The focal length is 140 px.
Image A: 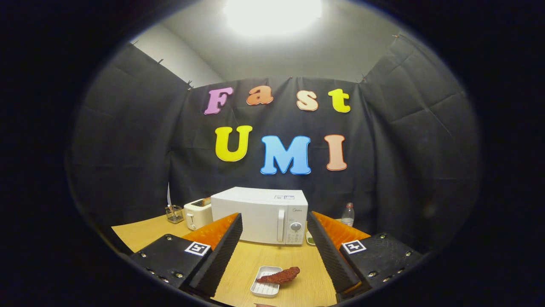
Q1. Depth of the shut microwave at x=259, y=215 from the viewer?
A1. 48.5 cm.

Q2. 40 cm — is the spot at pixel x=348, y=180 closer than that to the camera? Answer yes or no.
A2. No.

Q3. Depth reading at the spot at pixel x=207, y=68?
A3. 184.3 cm, roughly.

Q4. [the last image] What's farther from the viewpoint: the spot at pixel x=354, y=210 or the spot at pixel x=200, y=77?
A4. The more distant is the spot at pixel x=200, y=77.

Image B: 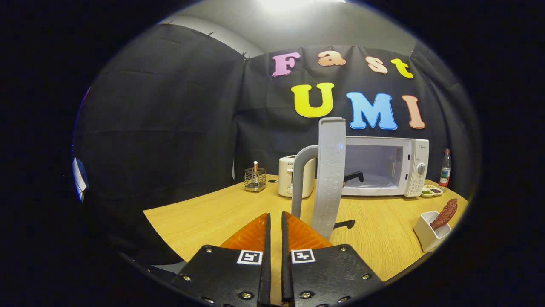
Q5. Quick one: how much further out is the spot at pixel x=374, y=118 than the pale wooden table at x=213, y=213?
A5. Estimated 32.9 cm.

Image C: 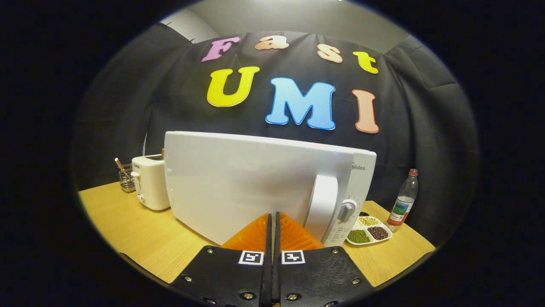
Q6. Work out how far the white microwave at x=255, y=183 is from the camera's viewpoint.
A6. I'd say 15.2 cm.

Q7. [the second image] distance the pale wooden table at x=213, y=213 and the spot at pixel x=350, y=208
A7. Approximately 43.0 cm.

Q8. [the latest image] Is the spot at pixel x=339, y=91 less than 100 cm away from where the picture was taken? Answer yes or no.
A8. Yes.

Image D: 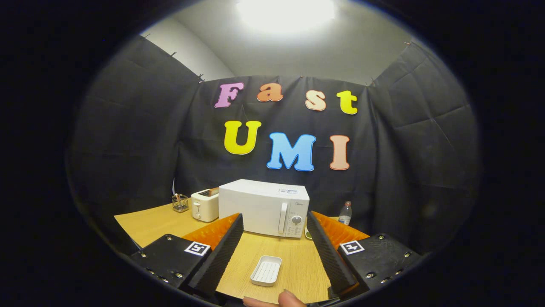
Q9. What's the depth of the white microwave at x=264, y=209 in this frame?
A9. 53.7 cm from the camera.

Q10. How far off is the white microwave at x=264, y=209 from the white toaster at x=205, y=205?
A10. Best guess: 29.4 cm.

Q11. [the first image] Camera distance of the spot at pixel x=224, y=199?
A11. About 50.7 cm.

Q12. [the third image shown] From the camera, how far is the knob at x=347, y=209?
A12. Somewhere near 18.3 cm.

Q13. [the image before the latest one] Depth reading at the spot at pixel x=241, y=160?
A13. Roughly 15.4 cm from the viewpoint.

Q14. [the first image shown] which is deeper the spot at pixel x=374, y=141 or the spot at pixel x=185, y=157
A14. The spot at pixel x=185, y=157 lies farther out.

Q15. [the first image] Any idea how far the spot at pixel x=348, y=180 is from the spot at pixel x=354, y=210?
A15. My estimate is 26.5 cm.

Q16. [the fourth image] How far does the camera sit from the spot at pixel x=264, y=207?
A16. Roughly 53.6 cm.

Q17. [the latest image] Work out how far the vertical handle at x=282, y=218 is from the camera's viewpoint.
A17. Looks like 50.8 cm.

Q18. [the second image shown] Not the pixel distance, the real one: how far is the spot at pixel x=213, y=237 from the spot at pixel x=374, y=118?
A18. Roughly 102.9 cm.

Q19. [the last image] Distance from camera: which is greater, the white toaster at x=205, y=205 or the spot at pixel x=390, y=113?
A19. The spot at pixel x=390, y=113 is deeper.

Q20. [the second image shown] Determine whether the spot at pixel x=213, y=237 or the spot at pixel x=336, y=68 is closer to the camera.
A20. The spot at pixel x=213, y=237 sits closer.

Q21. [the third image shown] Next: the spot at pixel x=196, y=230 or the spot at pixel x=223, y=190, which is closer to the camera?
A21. The spot at pixel x=223, y=190, I think.

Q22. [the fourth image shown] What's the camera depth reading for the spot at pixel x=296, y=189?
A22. It's 69.4 cm away.

